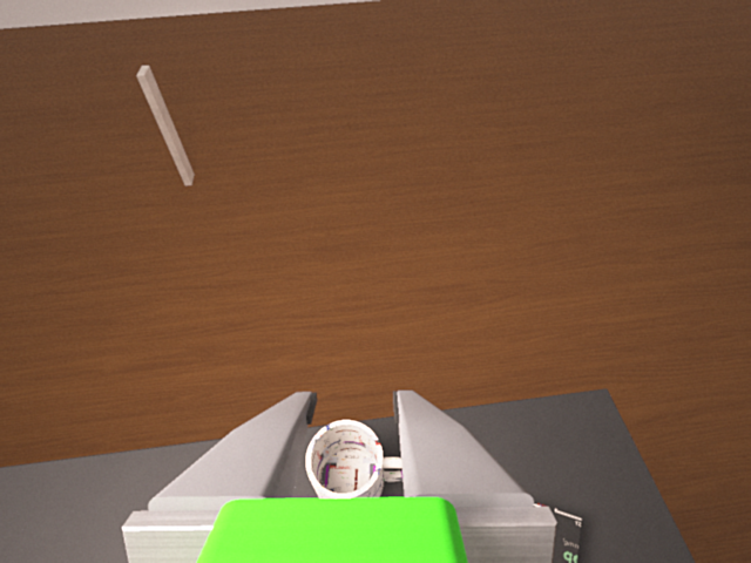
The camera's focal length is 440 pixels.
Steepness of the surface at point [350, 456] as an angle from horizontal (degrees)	0
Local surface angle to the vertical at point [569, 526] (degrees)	75
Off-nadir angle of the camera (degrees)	40
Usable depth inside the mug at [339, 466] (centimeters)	7
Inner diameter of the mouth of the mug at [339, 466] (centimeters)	7
